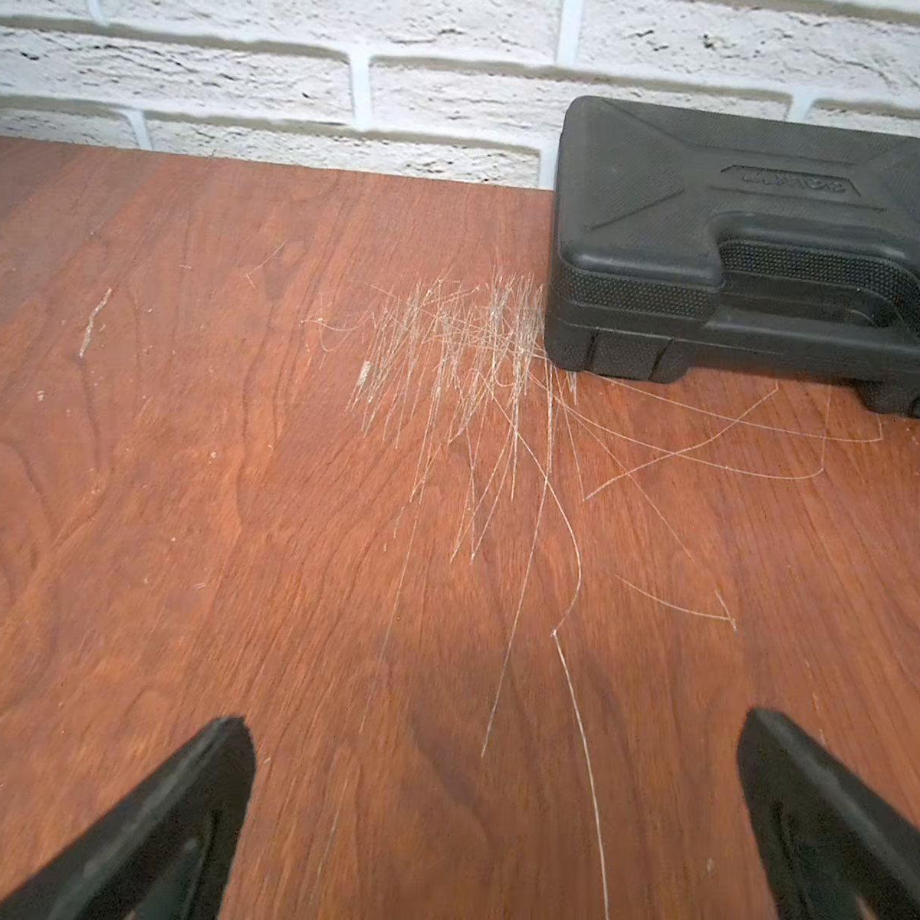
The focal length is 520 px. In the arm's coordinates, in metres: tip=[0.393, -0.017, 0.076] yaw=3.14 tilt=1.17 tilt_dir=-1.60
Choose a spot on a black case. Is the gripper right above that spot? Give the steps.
Black case: pixel (756, 244)
Spot straight below the gripper: (486, 815)
Offset right in the picture: about 0.125 m
Offset up in the picture: about 0.215 m
Picture right, in the arm's axes = (cos(yaw), sin(yaw)) = (cos(3.14), sin(3.14)) = (-1.000, 0.002)
Picture up, in the arm's axes = (-sin(yaw), cos(yaw)) = (-0.002, -1.000)
Move = offset right * picture right + offset up * picture up = 0.125 * (-1.000, 0.002) + 0.215 * (-0.002, -1.000) = (-0.125, -0.215) m
Target = tip + move = (0.393, -0.017) + (-0.125, -0.215) = (0.268, -0.232) m
Length of the move = sqrt((-0.125)^2 + (-0.215)^2) = 0.249 m
Lined up (within 0.02 m)? 0.249 >= 0.02, so no
